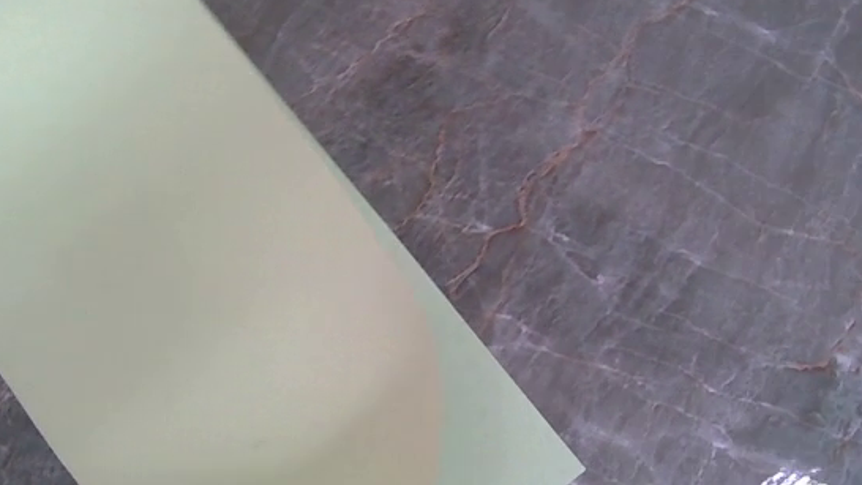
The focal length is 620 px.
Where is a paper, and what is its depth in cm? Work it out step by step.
Location: (158, 256)
Edges: (24, 404), (326, 157)
Apparent size = √((326 - 24)² + (404 - 157)²) = 390 px
Real size ≈ 9.6 cm
Distance = focal length · real size / apparent size = 620 · 9.6 / 390 = 15.3 cm
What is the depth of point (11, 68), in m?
0.164
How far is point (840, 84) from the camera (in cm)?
15.6
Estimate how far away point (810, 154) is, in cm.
15.4
